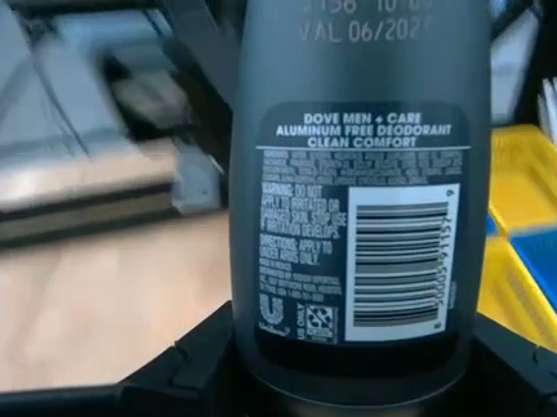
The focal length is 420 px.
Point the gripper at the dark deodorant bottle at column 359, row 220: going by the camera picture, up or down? Up.
